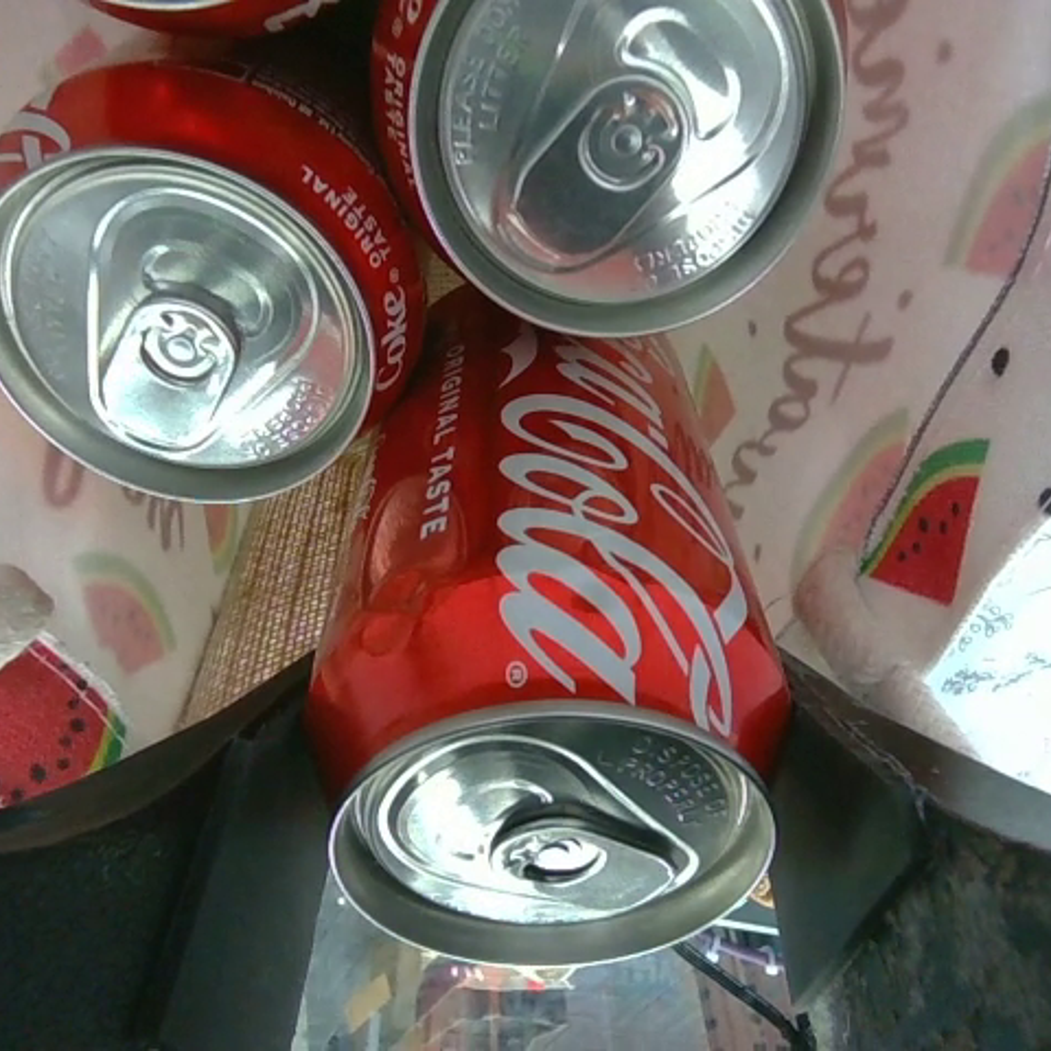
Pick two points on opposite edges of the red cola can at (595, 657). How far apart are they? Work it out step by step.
Physical span ≈ 5.8 cm
Opposite edges: (343, 590), (789, 709)
Span in pixels = √((789 − 343)² + (709 − 590)²) = 462 px
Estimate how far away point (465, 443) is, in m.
0.118
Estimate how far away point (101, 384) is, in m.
0.120
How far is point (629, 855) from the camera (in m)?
0.104
